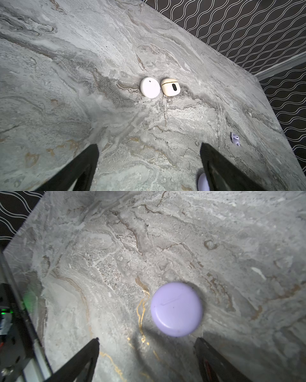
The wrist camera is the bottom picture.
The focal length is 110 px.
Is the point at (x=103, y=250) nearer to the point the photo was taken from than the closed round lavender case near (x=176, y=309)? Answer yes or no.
no
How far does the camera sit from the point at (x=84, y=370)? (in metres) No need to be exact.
0.08 m
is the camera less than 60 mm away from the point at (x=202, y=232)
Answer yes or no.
no
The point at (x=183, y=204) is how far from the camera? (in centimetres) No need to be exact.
15 cm
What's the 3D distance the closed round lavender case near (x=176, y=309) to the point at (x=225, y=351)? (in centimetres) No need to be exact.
6 cm
